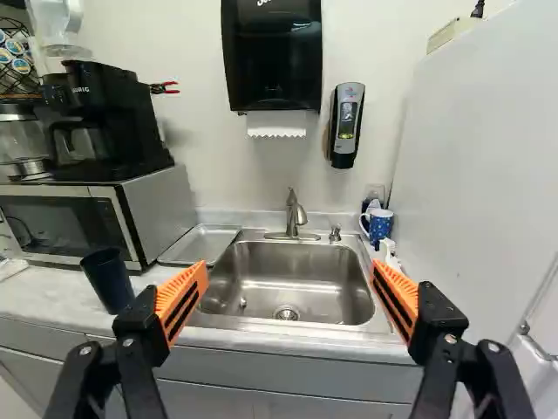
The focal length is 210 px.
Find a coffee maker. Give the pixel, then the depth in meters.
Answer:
(105, 118), 0.643 meters

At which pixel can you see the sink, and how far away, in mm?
(291, 275), 947 mm

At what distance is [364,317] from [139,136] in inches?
36.40

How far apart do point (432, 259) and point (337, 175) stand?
1.671 ft

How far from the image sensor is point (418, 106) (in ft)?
2.161

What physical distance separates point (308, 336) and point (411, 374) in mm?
257

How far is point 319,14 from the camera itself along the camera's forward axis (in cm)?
54.0

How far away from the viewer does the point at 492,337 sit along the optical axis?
13.89 inches

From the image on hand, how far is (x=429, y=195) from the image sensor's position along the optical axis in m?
0.580

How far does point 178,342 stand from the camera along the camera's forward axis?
516 mm

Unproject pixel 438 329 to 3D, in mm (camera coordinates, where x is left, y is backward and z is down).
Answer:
(-82, -110, 59)

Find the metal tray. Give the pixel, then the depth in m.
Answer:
(200, 244), 0.909 m

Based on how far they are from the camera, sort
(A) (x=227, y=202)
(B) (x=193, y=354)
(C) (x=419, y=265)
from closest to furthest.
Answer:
(B) (x=193, y=354)
(C) (x=419, y=265)
(A) (x=227, y=202)

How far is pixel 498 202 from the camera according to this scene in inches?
14.07

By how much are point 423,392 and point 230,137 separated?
97.2cm

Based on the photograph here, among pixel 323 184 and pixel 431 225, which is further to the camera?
pixel 323 184

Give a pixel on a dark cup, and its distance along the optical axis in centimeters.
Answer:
[107,280], 51.8 centimeters

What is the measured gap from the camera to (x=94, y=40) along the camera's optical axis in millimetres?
782

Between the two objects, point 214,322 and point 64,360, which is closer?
point 214,322

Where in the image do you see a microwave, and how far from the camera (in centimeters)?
[70, 222], 64.5 centimeters

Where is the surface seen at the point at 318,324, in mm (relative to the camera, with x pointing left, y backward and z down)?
(-82, -532, 270)

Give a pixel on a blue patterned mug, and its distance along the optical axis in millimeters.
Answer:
[378,225], 819 millimeters

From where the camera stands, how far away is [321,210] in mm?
1005
